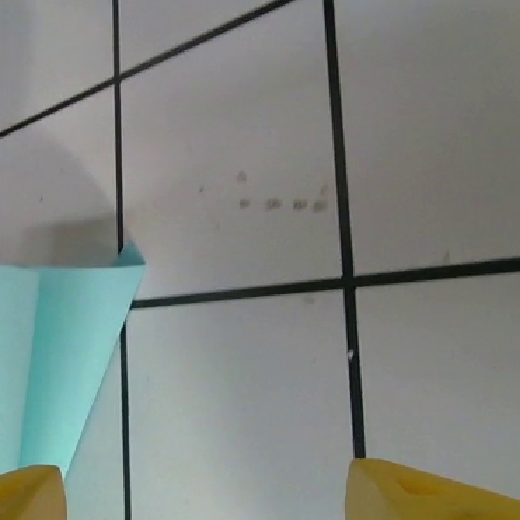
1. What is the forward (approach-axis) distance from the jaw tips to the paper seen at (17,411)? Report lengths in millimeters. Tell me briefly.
134 mm from the fingertips.
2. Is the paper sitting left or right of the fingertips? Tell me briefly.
Looks like left.
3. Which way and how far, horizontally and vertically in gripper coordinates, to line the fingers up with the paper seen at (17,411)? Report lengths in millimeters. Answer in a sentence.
Move the gripper 82 mm to the left and 92 mm down.
